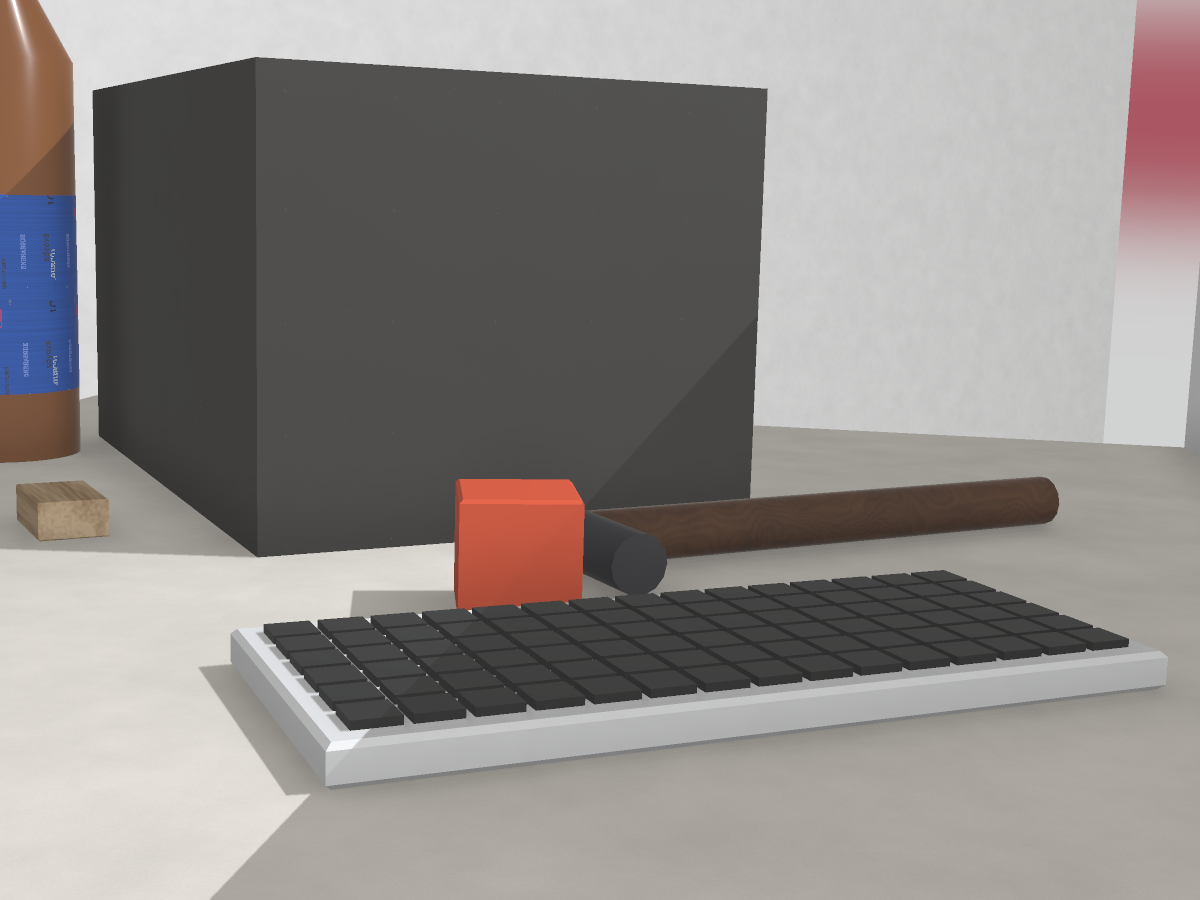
The depth of pixel (343,70) is seven hundred thirty-five millimetres.
The block at (62,510) appears at a camera distance of seven hundred seventy-three millimetres.
A string stretched from the keyboard at (665,671) to the cube at (517,542) would measure one hundred thirty-one millimetres.
Taking depth into account, the block at (62,510) and the hammer at (799,523) are three hundred forty-four millimetres apart.
The hammer at (799,523) sits seven hundred eighty-eight millimetres from the camera.
From the look of it, the keyboard at (665,671) is five hundred thirty-two millimetres from the camera.
Looking through the camera, pixel (680,19) is about four thousand five hundred seventy-six millimetres away.
